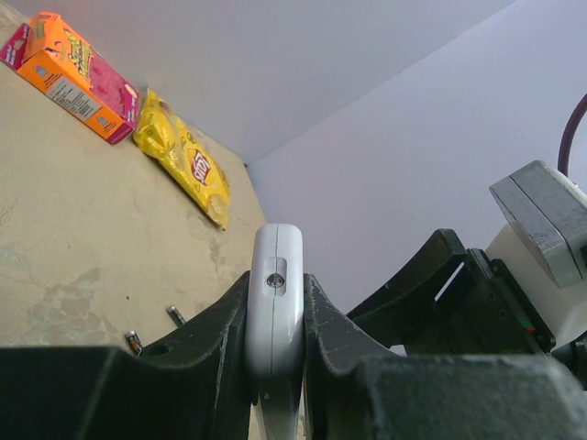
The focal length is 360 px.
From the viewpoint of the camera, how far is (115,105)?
0.47m

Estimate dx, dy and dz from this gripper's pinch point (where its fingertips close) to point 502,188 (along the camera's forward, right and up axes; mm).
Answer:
(7, 97, 40)

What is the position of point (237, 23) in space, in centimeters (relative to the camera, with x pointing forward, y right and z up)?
(60.3, -10.6, 33.9)

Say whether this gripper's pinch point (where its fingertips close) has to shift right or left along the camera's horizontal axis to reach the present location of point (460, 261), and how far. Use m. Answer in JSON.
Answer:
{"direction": "right", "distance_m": 0.096}

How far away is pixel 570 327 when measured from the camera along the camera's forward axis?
0.515 ft

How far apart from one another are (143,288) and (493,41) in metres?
0.92

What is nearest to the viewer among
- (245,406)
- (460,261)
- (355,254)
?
(245,406)

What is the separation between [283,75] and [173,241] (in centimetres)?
44.4

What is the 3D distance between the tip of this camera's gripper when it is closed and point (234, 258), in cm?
52.4

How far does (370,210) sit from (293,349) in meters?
0.79

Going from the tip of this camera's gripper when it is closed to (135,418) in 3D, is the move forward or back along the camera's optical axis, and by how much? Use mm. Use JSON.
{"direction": "back", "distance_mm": 105}

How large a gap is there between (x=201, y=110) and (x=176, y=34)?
0.19 m

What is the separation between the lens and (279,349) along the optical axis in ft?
0.31

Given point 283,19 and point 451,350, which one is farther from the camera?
point 283,19

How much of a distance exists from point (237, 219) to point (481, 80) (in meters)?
0.65

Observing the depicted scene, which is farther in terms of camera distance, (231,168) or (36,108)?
(231,168)

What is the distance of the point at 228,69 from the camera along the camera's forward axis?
2.249ft

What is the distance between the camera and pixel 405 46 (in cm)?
83.2

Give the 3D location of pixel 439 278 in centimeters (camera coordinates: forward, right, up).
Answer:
(20.1, 7.9, -3.1)

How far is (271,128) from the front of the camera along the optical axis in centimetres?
90.8

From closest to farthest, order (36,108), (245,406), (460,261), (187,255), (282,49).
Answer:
(245,406) → (460,261) → (36,108) → (187,255) → (282,49)

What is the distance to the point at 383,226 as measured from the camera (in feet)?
2.76

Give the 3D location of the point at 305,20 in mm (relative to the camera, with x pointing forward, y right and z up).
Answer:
(655, 12, 374)

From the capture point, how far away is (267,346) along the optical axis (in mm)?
95

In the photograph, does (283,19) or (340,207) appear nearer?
(283,19)

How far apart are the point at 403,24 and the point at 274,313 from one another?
0.84m

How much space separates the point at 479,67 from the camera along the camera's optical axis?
0.84m
